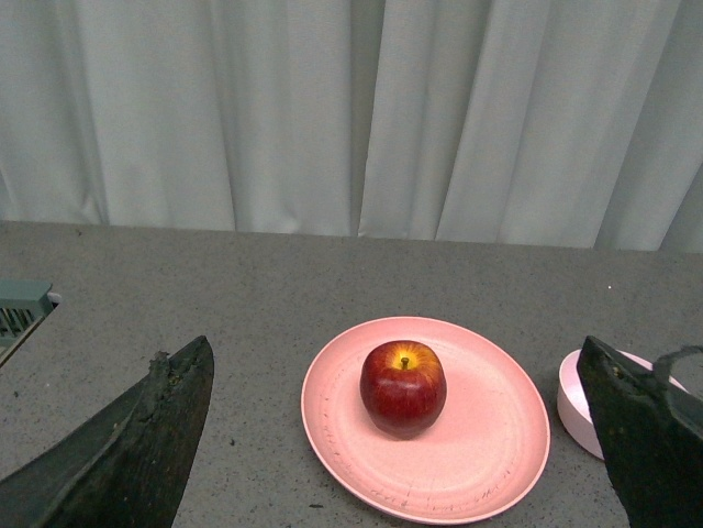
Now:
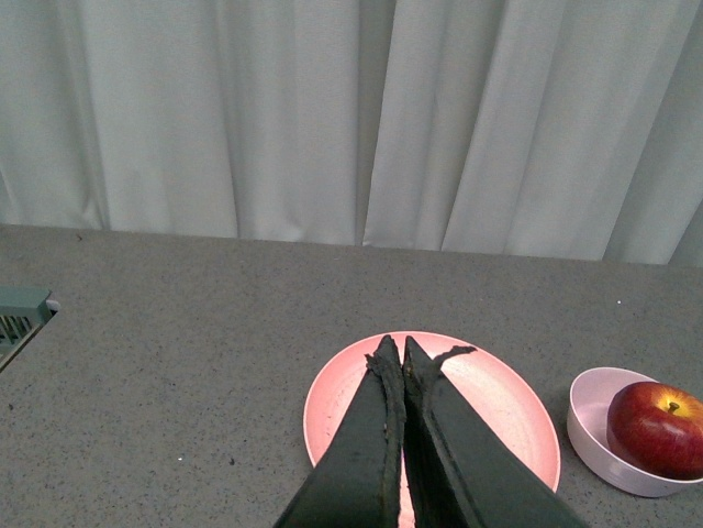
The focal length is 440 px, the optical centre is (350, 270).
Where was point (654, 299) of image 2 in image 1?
[643, 285]
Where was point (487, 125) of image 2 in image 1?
[477, 116]
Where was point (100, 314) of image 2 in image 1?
[101, 305]
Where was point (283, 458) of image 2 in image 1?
[282, 438]
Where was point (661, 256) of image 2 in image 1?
[651, 243]
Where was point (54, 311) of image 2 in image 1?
[55, 304]
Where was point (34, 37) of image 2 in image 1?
[31, 35]
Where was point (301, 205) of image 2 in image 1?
[297, 197]
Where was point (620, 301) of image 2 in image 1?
[610, 287]
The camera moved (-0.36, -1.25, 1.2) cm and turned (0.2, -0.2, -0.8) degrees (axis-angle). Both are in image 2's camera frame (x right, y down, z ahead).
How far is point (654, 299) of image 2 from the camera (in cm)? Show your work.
Match in image 1: (643, 285)
Lens distortion: small
With the camera's turn undone = (643, 285) rotated by (-0.2, 0.2, 0.8) degrees = (645, 291)
Shift in x = 645 - 654 = -9 px, too small to triangulate
Depth: about 63.8 cm
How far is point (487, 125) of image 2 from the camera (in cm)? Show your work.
Match in image 1: (477, 116)
Lens distortion: small
With the camera's turn undone = (477, 116) rotated by (-0.2, 0.2, 0.8) degrees = (481, 119)
Shift in x = 481 - 487 = -6 px, too small to triangulate
Depth: about 58.5 cm
